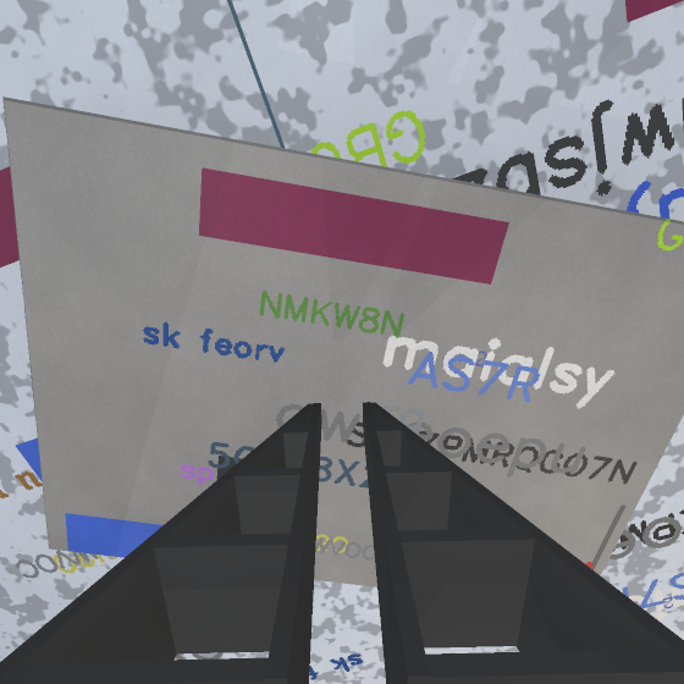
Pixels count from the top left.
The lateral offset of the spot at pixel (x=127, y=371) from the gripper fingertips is 2.5 inches left.
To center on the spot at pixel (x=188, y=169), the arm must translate left.
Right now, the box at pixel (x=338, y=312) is 1.1 inches from the gripper tips.
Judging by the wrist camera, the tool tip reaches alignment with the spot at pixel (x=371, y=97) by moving up.
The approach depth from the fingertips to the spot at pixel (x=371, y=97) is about 1.9 inches.
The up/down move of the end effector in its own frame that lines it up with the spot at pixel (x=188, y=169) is 2.3 inches up.
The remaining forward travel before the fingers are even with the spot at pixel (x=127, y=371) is 0.8 inches.
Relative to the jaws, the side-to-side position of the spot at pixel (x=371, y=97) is 0.4 inches right.
